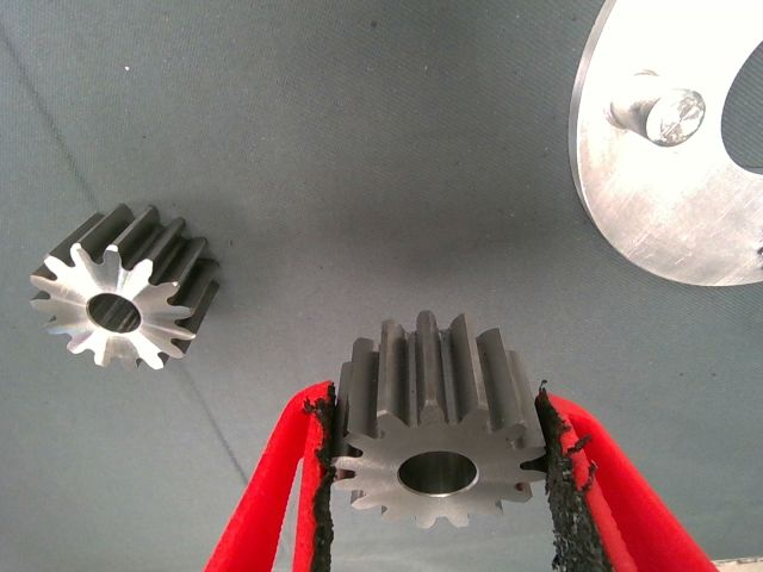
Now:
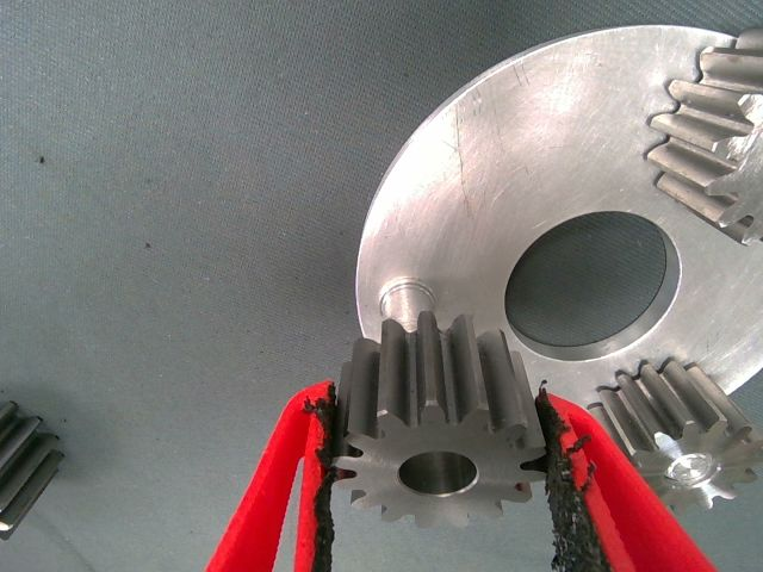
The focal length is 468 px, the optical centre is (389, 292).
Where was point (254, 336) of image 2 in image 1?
[451, 144]
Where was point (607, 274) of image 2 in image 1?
out of view
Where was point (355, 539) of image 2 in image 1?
hidden
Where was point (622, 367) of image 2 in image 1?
out of view
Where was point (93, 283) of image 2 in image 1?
[304, 69]
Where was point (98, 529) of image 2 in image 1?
[233, 377]
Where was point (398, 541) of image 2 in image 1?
hidden
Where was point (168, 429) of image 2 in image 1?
[335, 256]
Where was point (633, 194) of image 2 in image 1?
out of view
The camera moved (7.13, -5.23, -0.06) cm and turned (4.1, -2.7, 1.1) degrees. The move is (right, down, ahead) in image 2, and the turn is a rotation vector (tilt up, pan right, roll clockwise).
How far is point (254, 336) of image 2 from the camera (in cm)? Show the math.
In image 1: (451, 144)
Lens distortion: small
Without the rotation = (451, 144) rotated by (-4.1, 2.7, -1.1) degrees = (470, 178)
Parallax in x = 470 - 254 = 216 px
Pixels from centre = 470 - 389 = 81 px
Depth = (focal length * move right - pixels from centre * move ahead) / parallax = (468 * 7.13 - 81 * (-0.06)) / 216 = (3336.84 - (-4.86)) / 216 = 3341.7 / 216 = 15.5 cm
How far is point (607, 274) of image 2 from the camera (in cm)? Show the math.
In image 1: out of view, so can't triangulate
Depth by eye ~ 14.3 cm
